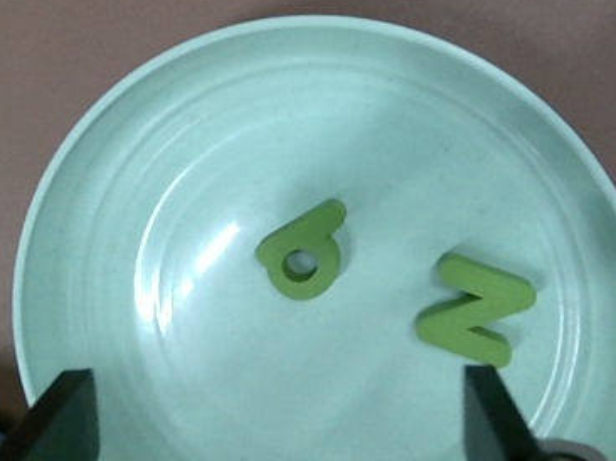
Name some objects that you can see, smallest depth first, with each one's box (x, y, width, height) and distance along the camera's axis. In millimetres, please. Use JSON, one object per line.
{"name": "green letter", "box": [416, 252, 121, 115], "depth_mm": 207}
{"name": "green letter", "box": [256, 199, 91, 100], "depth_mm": 215}

